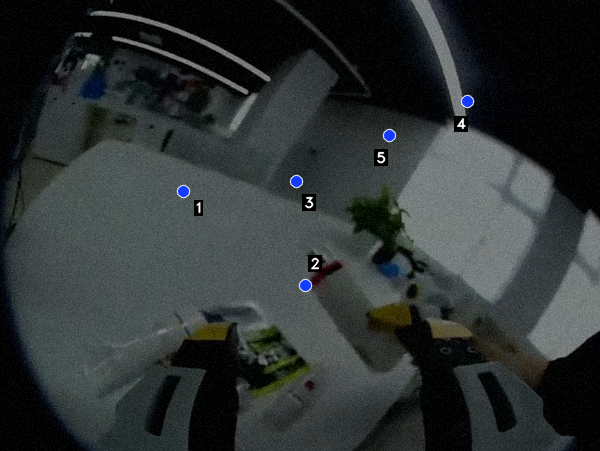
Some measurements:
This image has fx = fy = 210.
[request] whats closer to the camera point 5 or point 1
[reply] point 1
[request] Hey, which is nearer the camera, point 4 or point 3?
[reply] point 4
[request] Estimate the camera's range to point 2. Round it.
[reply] ~0.5 m
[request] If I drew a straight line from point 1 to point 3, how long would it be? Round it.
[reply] ~2.8 m
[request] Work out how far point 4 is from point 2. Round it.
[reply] ~3.0 m
